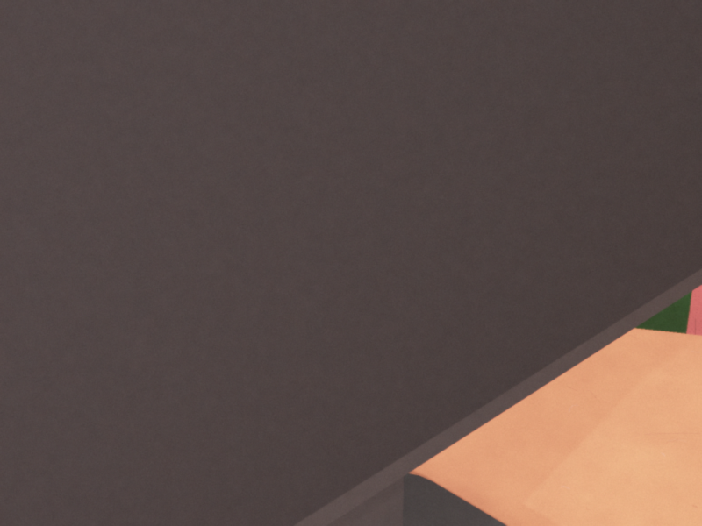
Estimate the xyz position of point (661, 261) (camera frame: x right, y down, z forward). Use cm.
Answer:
(14.8, -0.1, 69.2)

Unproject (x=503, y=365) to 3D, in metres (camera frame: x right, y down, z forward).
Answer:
(0.065, 0.044, 0.623)

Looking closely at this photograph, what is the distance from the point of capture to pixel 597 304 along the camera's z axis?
2.174 feet

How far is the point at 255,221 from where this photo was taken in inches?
18.84

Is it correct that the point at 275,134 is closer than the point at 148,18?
No

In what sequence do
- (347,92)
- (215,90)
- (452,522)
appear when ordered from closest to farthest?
(215,90) < (347,92) < (452,522)

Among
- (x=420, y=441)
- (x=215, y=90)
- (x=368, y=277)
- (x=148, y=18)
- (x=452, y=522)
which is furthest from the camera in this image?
(x=452, y=522)

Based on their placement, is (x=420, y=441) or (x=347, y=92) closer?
(x=347, y=92)

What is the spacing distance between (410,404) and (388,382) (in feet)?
0.070

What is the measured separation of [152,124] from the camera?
1.414 ft

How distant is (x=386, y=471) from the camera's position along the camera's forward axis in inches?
23.15

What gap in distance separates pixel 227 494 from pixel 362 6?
17.9cm

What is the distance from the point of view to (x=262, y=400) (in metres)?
0.514

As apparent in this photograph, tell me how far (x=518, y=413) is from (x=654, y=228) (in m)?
0.170

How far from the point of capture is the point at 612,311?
676 millimetres

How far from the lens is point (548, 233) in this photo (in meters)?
0.611

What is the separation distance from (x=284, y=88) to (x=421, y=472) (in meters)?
0.342

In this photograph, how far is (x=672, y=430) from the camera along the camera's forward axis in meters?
0.791

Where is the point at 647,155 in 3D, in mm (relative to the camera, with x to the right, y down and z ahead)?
(132, -48, 647)

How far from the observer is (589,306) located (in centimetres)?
65.8

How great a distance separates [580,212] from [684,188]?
84mm

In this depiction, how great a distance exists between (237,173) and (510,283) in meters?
0.177

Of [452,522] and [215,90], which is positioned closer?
[215,90]
